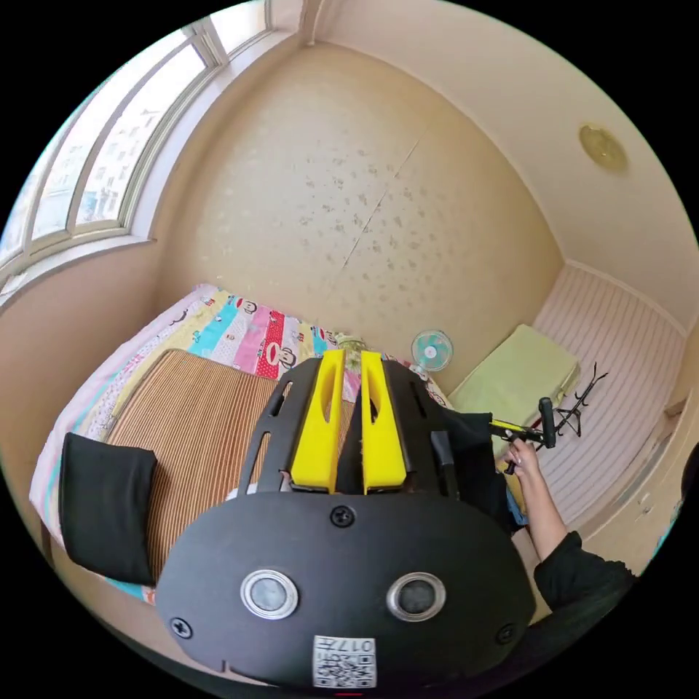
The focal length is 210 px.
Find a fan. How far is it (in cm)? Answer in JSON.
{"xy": [433, 350], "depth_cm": 214.8}
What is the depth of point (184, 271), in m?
1.491
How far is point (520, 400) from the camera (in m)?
2.317
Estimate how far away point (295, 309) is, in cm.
196.0
